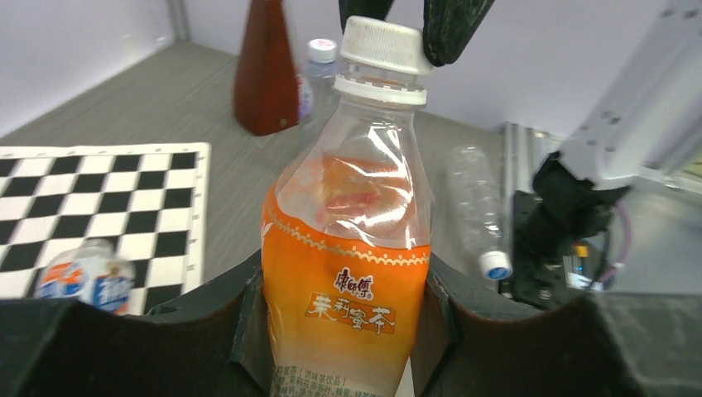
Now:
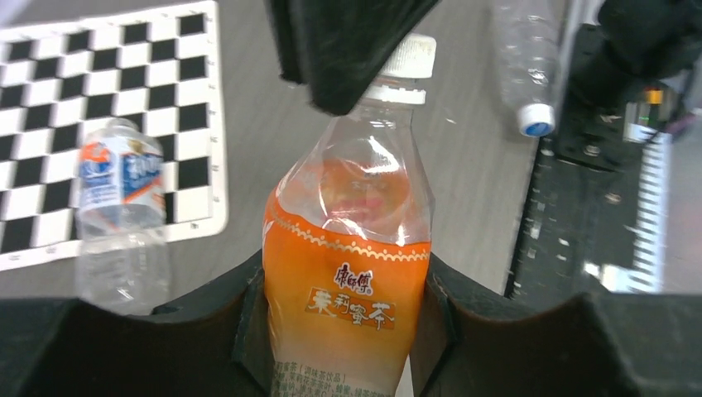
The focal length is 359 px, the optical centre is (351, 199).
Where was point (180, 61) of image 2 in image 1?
[166, 191]
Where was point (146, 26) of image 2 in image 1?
[138, 157]
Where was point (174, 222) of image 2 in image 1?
hidden
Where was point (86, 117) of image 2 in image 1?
[54, 236]
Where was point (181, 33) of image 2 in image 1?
[172, 167]
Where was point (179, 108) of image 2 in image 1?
[157, 234]
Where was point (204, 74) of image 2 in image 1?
[189, 205]
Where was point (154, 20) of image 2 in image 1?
[147, 153]
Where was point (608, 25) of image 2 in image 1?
[540, 190]
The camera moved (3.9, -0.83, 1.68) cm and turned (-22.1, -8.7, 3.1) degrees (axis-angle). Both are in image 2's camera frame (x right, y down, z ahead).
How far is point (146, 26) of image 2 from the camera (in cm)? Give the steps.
Match in image 1: (138, 157)
Lens distortion: small
Without the rotation = (138, 157) rotated by (22.1, 8.7, -3.1) degrees = (181, 23)
Parallax in x = 181 - 146 = 35 px
Pixels from centre = 181 - 351 = -170 px
Depth = (focal length · move right - pixels from centre · move ahead) / parallax = (359 · 3.9 - (-170) · 1.68) / 35 = (1400.1 - (-285.6)) / 35 = 1685.7 / 35 = 48.2 cm
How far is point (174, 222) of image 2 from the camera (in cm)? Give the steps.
Match in image 1: hidden, so can't triangulate
Depth by eye ≈ 37.3 cm
